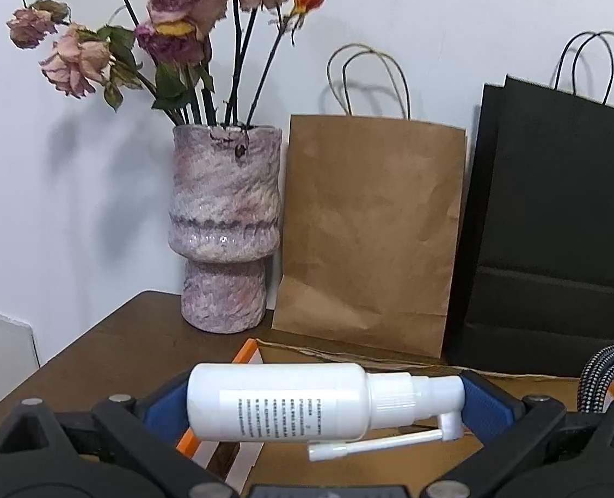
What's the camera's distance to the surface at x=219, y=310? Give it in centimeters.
46 cm.
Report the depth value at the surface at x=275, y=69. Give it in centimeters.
48 cm.
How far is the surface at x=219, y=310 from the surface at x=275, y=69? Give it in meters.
0.31 m.
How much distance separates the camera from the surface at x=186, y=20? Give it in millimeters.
297 mm.
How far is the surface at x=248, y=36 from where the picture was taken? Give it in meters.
0.34 m.
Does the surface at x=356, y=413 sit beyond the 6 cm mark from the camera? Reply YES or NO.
YES.
